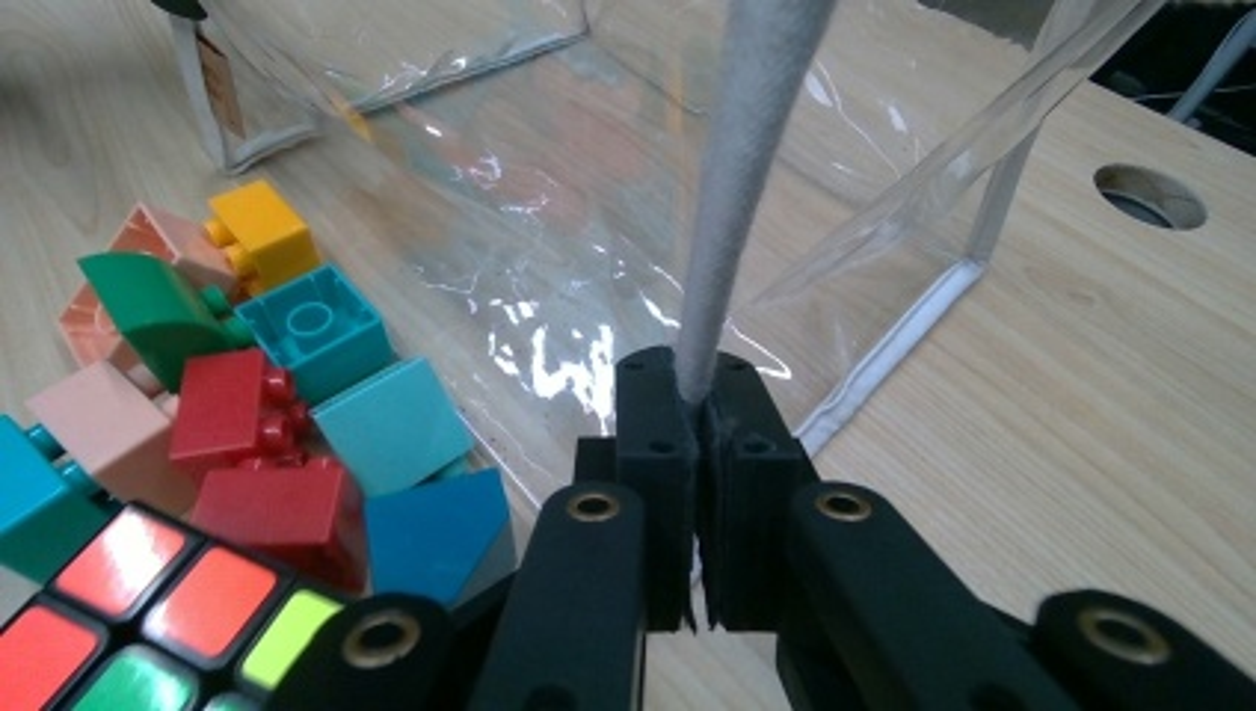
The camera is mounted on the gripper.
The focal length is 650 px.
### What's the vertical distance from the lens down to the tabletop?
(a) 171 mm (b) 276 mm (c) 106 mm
a

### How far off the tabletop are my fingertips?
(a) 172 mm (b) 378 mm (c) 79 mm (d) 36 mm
c

